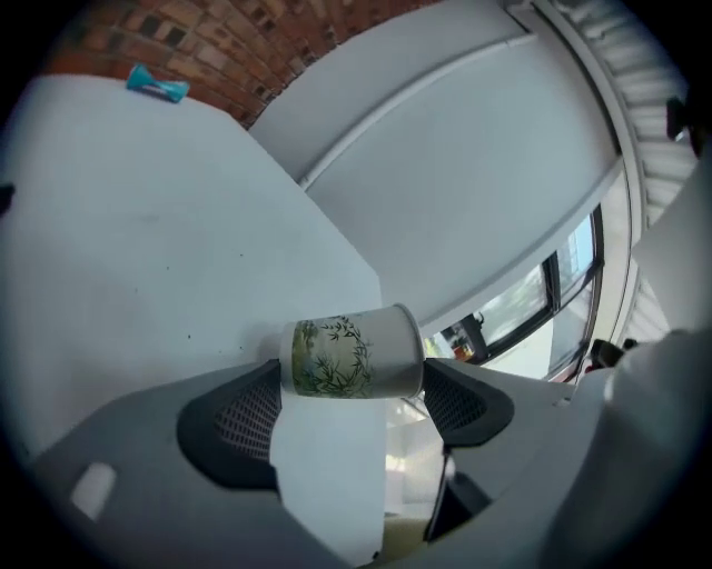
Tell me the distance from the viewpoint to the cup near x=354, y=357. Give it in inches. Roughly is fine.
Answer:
Approx. 3 inches.
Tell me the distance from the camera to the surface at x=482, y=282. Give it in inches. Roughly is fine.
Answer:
Approx. 28 inches.
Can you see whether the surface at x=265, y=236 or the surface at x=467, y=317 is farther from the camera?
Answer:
The surface at x=467, y=317.
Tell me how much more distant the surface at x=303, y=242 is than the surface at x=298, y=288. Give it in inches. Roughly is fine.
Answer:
Approx. 3 inches.
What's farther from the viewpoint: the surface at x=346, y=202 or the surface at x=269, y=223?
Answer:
The surface at x=346, y=202.
